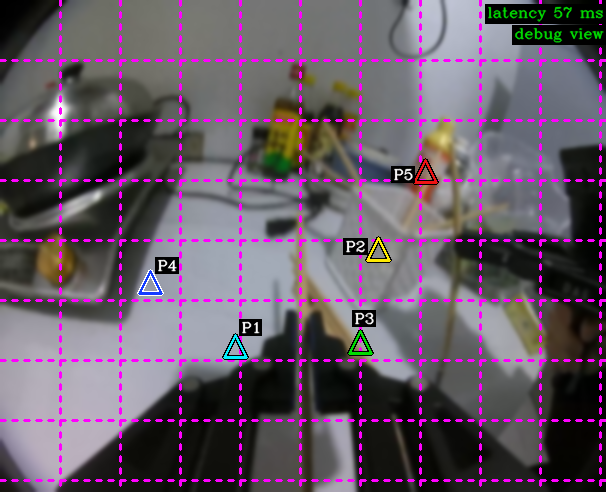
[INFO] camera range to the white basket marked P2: 21.7cm
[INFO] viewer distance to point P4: 22.5cm
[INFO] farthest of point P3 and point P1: point P3
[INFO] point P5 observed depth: 30.9cm
